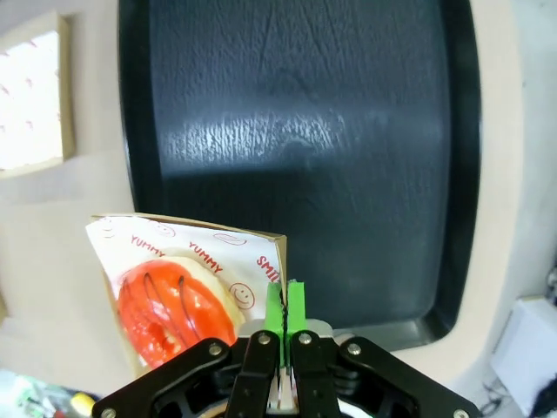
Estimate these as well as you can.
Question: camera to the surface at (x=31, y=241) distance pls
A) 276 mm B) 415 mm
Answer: A

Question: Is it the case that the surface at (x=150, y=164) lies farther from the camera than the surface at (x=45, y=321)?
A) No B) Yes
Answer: A

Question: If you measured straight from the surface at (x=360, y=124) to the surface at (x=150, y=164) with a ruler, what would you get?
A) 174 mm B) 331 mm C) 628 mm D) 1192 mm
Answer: A

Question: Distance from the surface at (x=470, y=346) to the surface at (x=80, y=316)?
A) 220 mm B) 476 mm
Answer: B

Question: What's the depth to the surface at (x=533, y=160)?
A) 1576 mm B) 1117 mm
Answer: B

